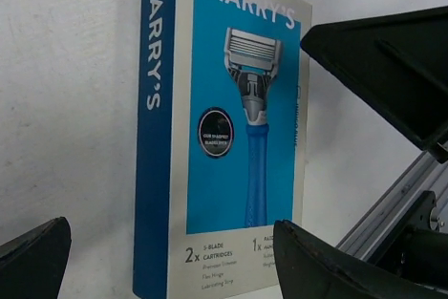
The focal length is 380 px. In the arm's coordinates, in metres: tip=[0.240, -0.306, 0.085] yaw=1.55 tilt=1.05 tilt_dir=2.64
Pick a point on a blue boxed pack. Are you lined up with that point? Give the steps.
Blue boxed pack: at (224, 83)
Where the gripper would land, going straight down: (97, 213)
Offset right in the image ≈ 0.057 m
Offset up in the image ≈ 0.071 m
Image right, in the arm's axes = (cos(yaw), sin(yaw)) = (cos(1.55), sin(1.55)) = (0.021, 1.000)
Image up, in the arm's axes = (-sin(yaw), cos(yaw)) = (-1.000, 0.021)
Move = offset right * image right + offset up * image up = 0.057 * (0.021, 1.000) + 0.071 * (-1.000, 0.021) = (-0.070, 0.058) m
Target = tip + move = (0.240, -0.306) + (-0.070, 0.058) = (0.170, -0.248) m
Length of the move = sqrt((-0.070)^2 + 0.058^2) = 0.091 m
Lined up (within 0.02 m)? 0.091 >= 0.02, so no
